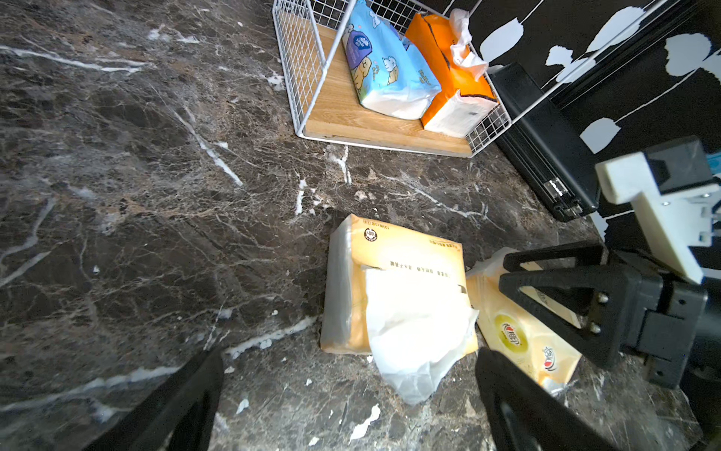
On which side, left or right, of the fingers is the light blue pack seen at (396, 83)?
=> right
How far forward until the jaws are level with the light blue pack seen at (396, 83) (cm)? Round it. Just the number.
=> 29
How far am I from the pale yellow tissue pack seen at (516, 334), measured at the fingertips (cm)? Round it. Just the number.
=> 23
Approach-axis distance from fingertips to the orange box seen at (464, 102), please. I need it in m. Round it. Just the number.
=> 0.30
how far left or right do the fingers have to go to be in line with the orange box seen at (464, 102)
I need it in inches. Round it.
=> right 6
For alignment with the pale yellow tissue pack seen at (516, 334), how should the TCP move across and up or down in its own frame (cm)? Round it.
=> right 16 / down 12
